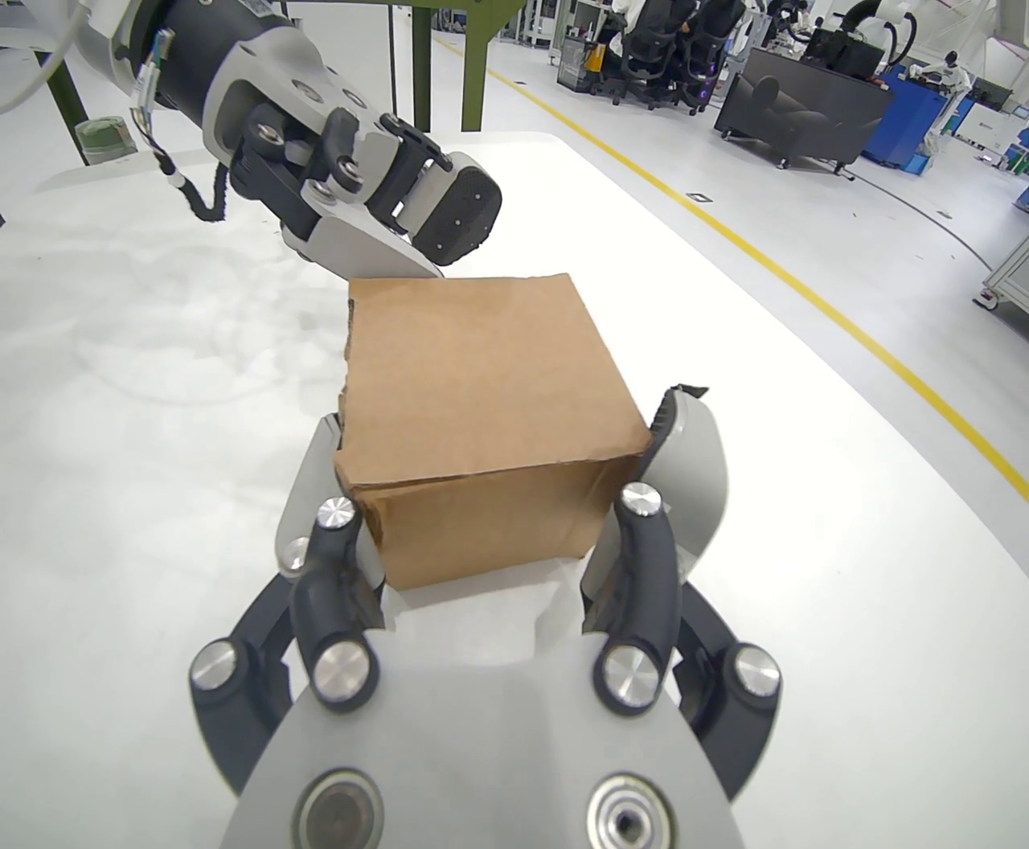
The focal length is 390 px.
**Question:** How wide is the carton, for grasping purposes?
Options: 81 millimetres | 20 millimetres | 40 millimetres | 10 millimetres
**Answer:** 81 millimetres

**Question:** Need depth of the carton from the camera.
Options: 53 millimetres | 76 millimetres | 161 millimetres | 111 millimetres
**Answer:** 111 millimetres

